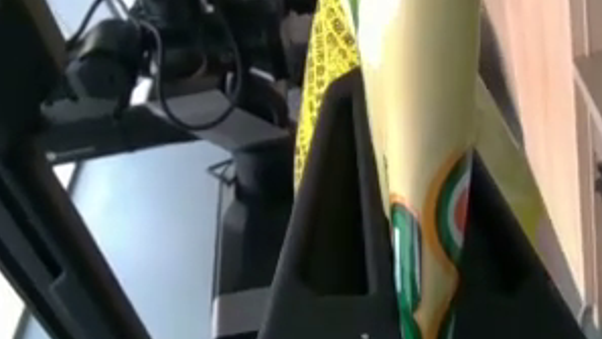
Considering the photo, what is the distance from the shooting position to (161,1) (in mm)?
620

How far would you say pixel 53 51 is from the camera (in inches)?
10.84

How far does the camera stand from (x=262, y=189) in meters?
0.763

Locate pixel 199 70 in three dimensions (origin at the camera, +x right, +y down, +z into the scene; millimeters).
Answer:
(-99, -100, 655)

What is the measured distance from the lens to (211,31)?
2.097ft

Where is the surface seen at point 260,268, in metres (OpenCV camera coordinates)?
(-0.041, 0.103, 0.709)

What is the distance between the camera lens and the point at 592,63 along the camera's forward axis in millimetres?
892

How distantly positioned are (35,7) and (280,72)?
41.9 cm

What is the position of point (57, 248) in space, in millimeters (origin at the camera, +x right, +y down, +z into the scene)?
(-122, 39, 339)

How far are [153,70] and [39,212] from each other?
1.183ft

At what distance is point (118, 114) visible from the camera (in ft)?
2.281

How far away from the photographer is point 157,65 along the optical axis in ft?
2.131

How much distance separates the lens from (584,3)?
83.8 cm

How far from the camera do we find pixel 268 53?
0.658 meters
